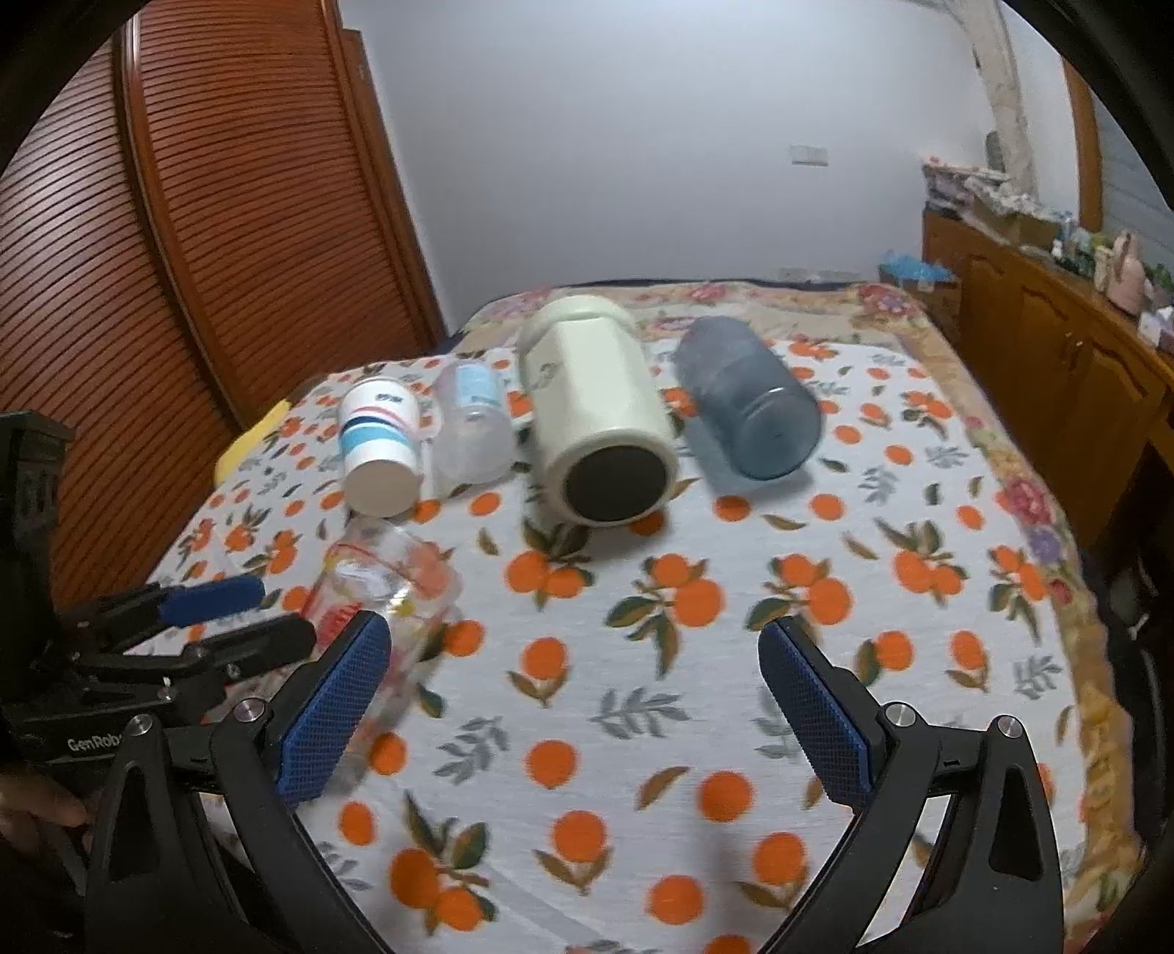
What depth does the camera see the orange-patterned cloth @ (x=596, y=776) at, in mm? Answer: ~148 mm
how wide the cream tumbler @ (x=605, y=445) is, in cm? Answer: ~6.6 cm
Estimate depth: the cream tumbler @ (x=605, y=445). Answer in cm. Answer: ~20.1 cm
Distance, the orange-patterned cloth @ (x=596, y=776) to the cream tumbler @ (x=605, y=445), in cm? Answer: ~14.0 cm
